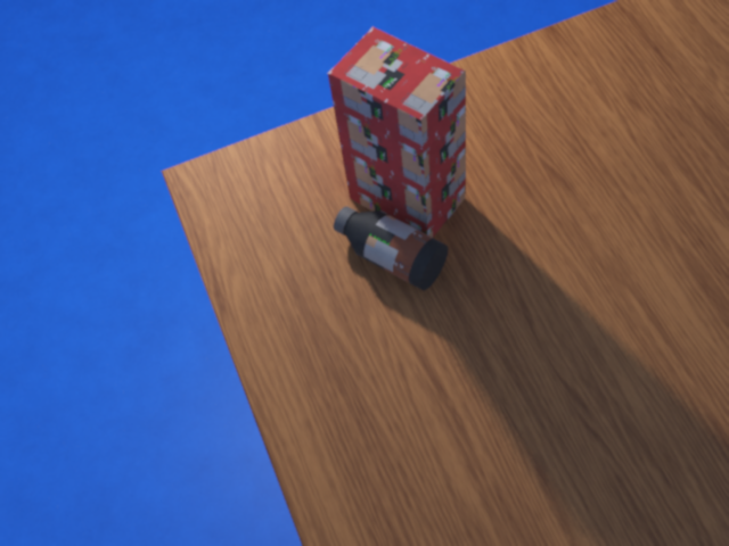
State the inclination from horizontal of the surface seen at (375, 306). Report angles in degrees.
0
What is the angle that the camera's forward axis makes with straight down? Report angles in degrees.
31
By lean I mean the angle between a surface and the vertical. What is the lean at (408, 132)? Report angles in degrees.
0
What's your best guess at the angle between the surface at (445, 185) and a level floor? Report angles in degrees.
90
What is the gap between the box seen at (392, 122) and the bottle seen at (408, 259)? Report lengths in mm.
9
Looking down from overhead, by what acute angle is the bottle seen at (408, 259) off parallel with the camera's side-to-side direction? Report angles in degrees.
35
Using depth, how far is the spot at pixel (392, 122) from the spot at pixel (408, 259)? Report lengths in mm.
152
